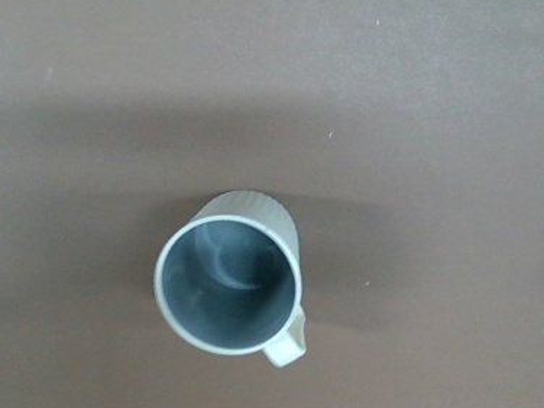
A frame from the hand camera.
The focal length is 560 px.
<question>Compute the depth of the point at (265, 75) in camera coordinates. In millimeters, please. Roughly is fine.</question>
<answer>Estimated at 376mm.</answer>
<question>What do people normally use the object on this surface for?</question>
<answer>drinking beverages</answer>
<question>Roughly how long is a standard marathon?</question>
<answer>about 42 kilometres</answer>
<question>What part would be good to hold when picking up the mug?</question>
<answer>its handle</answer>
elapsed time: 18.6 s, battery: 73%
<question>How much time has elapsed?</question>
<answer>18.6 s</answer>
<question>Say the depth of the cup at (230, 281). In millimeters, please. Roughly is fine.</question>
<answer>I'd say 405mm.</answer>
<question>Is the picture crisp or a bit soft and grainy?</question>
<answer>a bit soft and grainy</answer>
